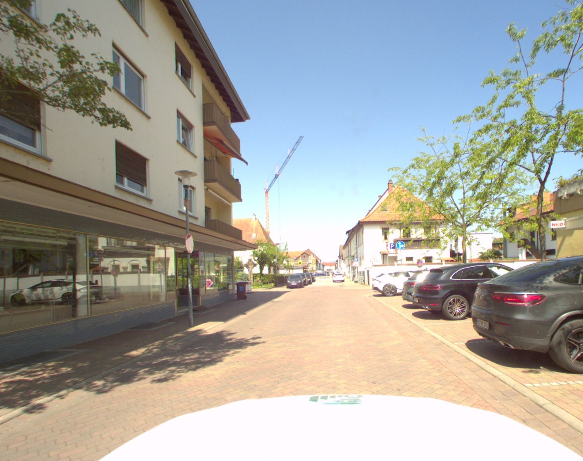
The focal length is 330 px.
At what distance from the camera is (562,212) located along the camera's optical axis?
17.7 m

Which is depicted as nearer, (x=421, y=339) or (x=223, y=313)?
(x=421, y=339)

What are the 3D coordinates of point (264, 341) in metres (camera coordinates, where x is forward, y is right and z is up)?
(7.38, -0.58, -2.48)

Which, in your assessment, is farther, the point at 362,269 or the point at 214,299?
the point at 362,269

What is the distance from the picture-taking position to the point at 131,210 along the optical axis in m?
8.44

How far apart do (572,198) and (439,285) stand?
14.2 meters

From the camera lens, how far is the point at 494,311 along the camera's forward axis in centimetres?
457

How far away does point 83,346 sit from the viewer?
309 inches

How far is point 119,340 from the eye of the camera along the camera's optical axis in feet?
27.6

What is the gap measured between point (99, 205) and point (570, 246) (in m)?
21.9

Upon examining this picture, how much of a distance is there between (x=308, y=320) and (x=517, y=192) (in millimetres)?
14350

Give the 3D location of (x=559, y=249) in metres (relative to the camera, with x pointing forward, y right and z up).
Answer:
(17.81, 15.95, -1.02)

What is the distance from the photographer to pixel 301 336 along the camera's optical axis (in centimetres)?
765

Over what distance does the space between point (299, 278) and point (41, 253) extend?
2325 cm

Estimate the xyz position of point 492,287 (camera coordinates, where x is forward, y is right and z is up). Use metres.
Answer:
(4.70, 3.11, -0.86)

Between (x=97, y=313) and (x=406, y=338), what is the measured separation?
311 inches

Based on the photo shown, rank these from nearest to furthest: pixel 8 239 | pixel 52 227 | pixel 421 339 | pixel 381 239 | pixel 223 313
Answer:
pixel 421 339, pixel 8 239, pixel 52 227, pixel 223 313, pixel 381 239

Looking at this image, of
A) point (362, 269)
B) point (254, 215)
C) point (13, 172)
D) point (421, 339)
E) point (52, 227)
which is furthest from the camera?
point (254, 215)

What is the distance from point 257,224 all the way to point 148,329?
213ft

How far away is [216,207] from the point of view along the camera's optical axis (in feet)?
71.5

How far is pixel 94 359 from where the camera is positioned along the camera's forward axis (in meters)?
6.61

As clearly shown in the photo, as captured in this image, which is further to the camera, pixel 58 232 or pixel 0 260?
pixel 58 232

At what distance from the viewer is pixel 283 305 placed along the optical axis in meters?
16.2
